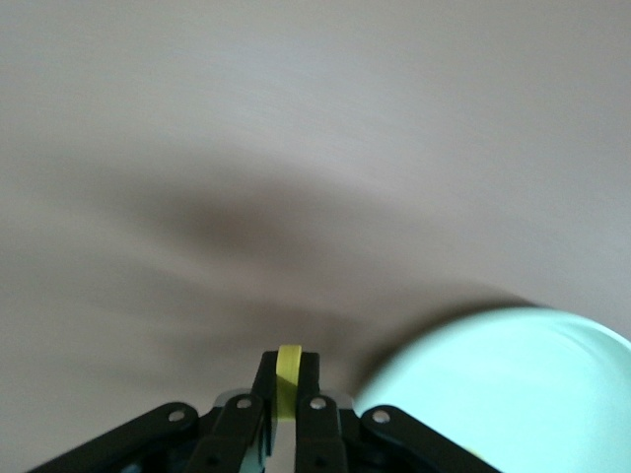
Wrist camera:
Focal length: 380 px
What is the distance between the camera and the spot at pixel (514, 85)? Roughly is fine.
Answer:
19cm
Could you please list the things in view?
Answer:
A black gripper with a yellow strip between its fingers, a pale turquoise round object, and a plain greyish surface are in view.
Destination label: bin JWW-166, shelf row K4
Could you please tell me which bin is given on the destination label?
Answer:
The bin on the destination label is JWW-166.
Tell me the distance from the viewpoint to the spot at pixel (476, 24). Roughly is fine.
Answer:
19cm
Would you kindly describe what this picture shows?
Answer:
The picture shows a close view from above a dull, greyish surface with blurry shadows, where a dark gripper reaches in from the bottom edge beside a smooth, light-coloured rounded item.
Ranking the spot at pixel (492, 423) and the spot at pixel (577, 60) by distance from the camera, which comes out farther?
Answer:
the spot at pixel (492, 423)
is the spot at pixel (614, 244) nearer to camera compared to the point at (287, 379)
Yes or no?
Answer:
no
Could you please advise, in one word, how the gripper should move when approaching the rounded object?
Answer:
Slowly
